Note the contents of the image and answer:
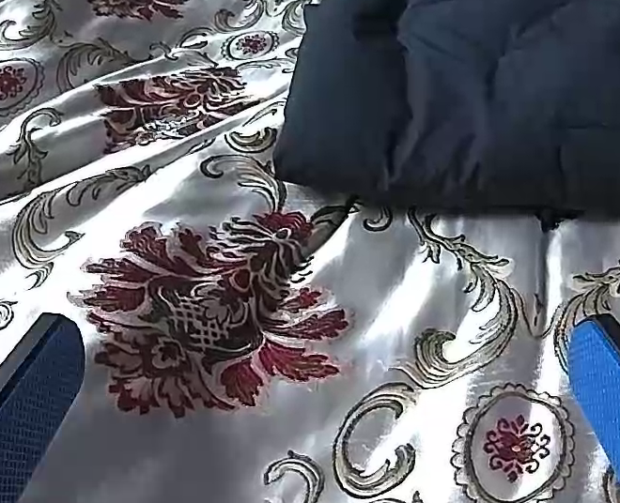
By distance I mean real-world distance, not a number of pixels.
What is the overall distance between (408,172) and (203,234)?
13.8 centimetres

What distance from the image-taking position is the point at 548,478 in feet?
0.801

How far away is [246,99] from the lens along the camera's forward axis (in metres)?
0.533

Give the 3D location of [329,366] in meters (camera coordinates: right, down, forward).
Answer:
(0.010, 0.064, 0.314)

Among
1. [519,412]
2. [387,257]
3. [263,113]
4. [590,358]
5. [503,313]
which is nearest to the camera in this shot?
[590,358]

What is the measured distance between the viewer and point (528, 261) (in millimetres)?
363

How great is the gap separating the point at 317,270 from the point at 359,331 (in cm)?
5.8

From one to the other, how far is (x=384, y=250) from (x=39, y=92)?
0.352 m

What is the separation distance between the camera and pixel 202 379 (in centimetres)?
28.8

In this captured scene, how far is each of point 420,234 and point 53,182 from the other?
0.282 metres

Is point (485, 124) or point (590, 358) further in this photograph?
point (485, 124)

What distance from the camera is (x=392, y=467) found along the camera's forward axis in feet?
0.864

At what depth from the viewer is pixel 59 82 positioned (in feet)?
1.658

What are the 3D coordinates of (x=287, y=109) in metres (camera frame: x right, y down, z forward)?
(-0.015, -0.097, 0.385)

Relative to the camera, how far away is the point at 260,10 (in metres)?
0.703

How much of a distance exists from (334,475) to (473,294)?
5.81 inches

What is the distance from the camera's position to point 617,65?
340 mm

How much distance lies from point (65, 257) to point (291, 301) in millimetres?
142

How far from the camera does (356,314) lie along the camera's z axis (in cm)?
34.6

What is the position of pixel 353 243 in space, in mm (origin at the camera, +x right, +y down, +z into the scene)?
(30, -5, 390)

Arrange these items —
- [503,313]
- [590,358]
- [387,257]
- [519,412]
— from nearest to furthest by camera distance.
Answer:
1. [590,358]
2. [519,412]
3. [503,313]
4. [387,257]

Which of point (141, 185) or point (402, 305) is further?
point (141, 185)

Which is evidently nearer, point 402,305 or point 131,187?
point 402,305
